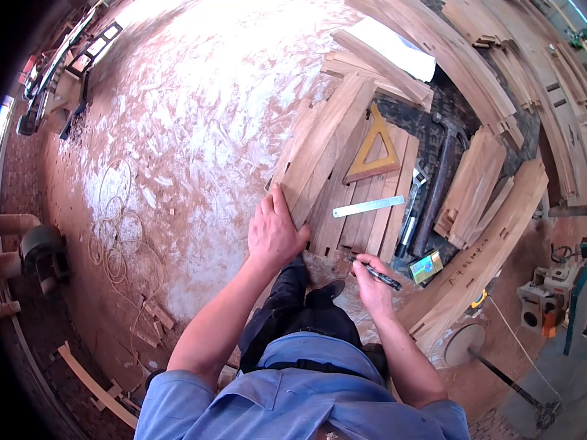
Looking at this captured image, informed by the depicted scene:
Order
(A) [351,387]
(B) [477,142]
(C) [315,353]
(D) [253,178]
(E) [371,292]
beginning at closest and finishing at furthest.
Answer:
(A) [351,387] → (C) [315,353] → (E) [371,292] → (B) [477,142] → (D) [253,178]

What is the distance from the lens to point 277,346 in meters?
0.379

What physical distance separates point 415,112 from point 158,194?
149.0 cm

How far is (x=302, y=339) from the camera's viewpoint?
38.2 centimetres

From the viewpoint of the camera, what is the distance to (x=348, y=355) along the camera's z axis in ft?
1.109

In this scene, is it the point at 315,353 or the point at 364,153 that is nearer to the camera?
the point at 315,353

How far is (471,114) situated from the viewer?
50.5 centimetres

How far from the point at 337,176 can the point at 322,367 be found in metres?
0.387

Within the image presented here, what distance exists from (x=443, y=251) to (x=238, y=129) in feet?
4.058

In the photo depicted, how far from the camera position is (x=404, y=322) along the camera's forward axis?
0.472m

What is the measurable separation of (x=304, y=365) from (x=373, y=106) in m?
0.568

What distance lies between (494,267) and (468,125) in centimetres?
44.7

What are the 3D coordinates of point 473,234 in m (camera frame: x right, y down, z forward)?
(0.485, 0.038, 0.469)

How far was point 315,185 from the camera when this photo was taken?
1.419ft

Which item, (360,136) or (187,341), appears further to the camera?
(360,136)

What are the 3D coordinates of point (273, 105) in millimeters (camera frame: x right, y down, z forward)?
(-141, -696, 1253)

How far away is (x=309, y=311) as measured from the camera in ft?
1.975

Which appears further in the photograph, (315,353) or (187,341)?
(315,353)

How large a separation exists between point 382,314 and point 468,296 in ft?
0.931

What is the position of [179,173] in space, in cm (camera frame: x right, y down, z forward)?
(-74.4, -29.6, 130.5)

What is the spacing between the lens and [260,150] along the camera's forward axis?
1.265m

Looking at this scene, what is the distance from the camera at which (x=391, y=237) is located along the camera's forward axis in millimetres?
482

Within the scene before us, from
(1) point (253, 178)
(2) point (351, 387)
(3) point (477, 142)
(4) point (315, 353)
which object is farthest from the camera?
(1) point (253, 178)
